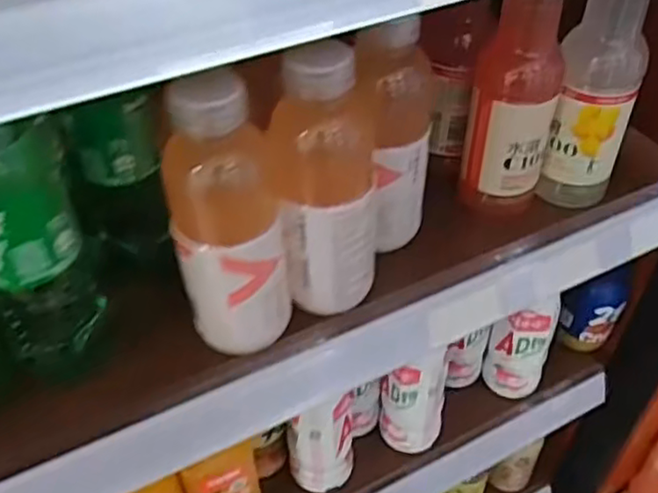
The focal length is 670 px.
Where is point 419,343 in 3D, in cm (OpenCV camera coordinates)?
(6.8, 7.2, 49.6)

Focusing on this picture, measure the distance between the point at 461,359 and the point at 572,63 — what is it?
1.237 ft

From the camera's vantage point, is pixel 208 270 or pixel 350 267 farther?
pixel 350 267

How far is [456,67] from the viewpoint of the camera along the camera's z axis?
20.39 inches

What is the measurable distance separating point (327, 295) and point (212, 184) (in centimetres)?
12.7

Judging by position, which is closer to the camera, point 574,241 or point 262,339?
point 262,339

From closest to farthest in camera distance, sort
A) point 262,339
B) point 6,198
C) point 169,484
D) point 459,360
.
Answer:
point 6,198 < point 262,339 < point 169,484 < point 459,360

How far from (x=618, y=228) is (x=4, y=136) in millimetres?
453

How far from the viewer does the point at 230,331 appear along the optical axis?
0.42 metres

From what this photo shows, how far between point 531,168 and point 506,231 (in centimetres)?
8.7

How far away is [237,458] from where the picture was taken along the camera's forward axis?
585mm

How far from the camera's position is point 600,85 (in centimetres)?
49.5

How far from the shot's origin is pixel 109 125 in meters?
0.41

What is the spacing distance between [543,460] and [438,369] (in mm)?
475

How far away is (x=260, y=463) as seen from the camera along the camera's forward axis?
0.68 metres

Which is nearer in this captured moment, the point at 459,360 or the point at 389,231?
the point at 389,231

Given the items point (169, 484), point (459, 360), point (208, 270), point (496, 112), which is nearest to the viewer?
point (208, 270)

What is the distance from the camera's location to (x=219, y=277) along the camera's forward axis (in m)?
0.39

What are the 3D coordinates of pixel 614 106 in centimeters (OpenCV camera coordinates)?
(21.1, -10.3, 49.2)

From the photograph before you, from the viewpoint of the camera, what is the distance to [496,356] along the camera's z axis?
0.77 meters

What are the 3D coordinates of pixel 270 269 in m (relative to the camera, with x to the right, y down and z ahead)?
(-0.036, 0.014, 0.410)

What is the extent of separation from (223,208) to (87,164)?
0.344ft

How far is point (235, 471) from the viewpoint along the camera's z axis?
0.59 metres
